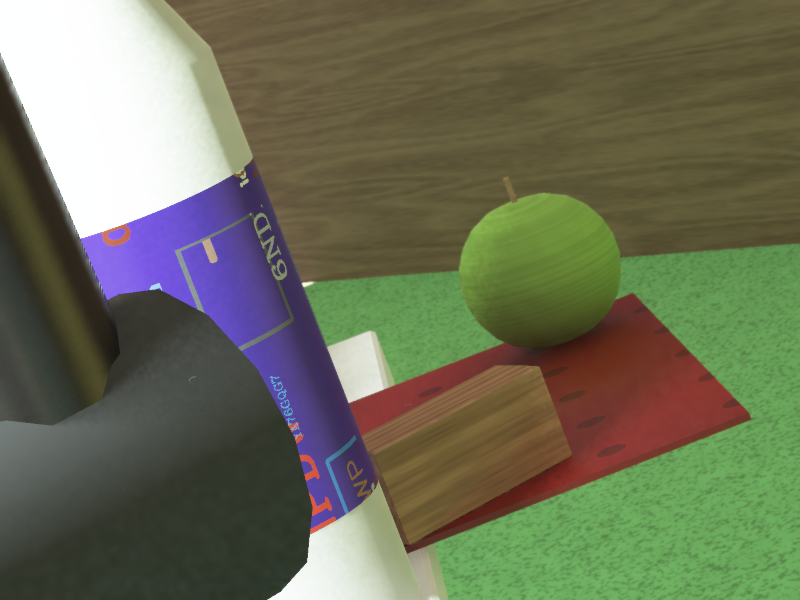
Depth estimate for the block near (466, 448), please. I need it in cm.
107.6
Depth estimate for the spot at (396, 598), please. I need it in cm.
99.5
Depth estimate for the spot at (289, 407), please. I need it in cm.
97.2
Depth estimate for the spot at (504, 498), please. I need it in cm.
107.9
Depth estimate for the spot at (387, 529), please. I need it in cm.
100.0
